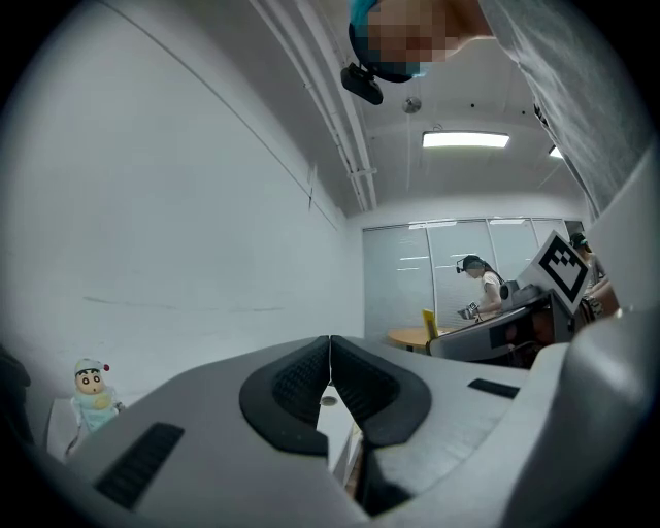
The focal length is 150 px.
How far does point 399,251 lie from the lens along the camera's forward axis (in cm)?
232.8

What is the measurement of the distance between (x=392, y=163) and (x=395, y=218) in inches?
43.07

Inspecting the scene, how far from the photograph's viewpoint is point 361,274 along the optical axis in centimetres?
242.9

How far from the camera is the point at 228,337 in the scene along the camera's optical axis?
619mm

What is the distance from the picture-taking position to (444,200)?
217.6 centimetres

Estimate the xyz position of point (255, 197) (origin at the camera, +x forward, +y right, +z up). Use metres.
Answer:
(0.840, -0.433, 0.387)

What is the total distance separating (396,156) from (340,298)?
260.5 centimetres

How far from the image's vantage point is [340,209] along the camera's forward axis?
2.570 metres

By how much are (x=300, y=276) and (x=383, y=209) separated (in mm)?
2073

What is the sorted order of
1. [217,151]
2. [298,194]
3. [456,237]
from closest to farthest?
[217,151] → [298,194] → [456,237]

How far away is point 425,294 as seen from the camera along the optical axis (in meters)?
2.028

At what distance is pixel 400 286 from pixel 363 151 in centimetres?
188.1

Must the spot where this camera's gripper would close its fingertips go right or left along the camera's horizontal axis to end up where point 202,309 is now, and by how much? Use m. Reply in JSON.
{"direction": "left", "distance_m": 0.527}

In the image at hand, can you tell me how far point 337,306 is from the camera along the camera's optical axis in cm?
195.0

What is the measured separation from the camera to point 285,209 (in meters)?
1.122

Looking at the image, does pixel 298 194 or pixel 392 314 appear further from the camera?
pixel 392 314

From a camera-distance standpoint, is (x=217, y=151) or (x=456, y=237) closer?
(x=217, y=151)

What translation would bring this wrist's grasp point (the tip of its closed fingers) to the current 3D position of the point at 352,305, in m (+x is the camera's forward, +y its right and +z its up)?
(2.242, 0.369, -0.625)

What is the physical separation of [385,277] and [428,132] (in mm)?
1996

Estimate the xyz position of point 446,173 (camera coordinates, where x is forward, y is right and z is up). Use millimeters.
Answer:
(2214, 2159, 1623)

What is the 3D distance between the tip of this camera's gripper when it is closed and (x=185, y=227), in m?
0.704

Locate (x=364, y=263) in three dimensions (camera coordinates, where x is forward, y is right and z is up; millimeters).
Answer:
(2500, 598, -20)

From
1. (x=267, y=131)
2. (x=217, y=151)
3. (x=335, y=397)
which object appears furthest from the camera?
(x=267, y=131)

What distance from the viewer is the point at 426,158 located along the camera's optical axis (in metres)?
2.132

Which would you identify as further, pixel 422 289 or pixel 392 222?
pixel 392 222

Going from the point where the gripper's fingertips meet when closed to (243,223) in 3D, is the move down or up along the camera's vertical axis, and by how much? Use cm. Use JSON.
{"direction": "up", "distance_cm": 26.4}

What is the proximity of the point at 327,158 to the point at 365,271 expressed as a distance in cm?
191.6
